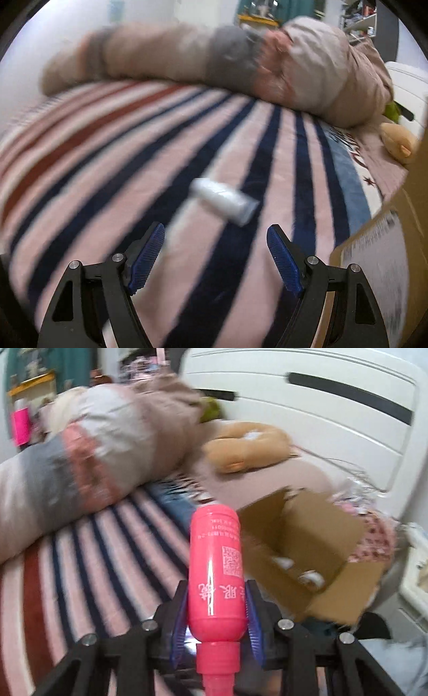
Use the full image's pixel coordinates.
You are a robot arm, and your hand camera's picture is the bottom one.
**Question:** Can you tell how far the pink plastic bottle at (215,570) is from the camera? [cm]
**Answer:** 10 centimetres

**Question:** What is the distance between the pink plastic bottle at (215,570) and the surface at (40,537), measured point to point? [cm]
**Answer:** 63 centimetres

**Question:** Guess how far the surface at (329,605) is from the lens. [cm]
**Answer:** 22 centimetres

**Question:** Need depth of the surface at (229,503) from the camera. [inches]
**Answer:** 22 inches

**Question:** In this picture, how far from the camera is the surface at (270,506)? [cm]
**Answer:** 33 centimetres

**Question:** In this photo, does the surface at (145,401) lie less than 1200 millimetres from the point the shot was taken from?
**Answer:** Yes

